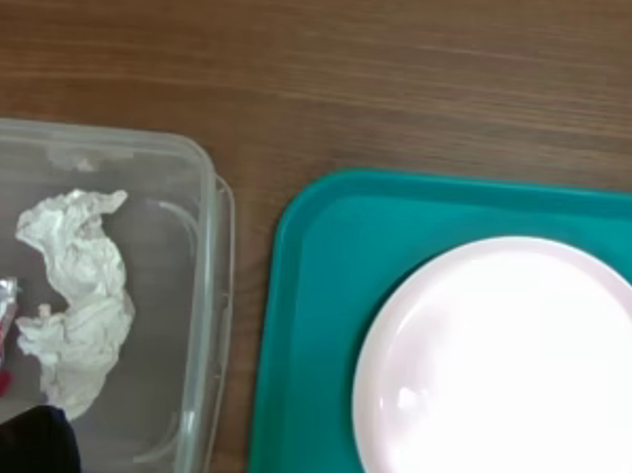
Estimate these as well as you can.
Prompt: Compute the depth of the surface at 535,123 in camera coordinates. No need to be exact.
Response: approx. 42 centimetres

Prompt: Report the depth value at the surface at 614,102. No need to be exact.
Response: approx. 41 centimetres

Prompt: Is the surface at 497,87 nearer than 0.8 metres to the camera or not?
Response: yes

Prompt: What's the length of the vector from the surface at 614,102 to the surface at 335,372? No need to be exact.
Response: approx. 24 centimetres

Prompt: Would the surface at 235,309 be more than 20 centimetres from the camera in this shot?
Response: yes

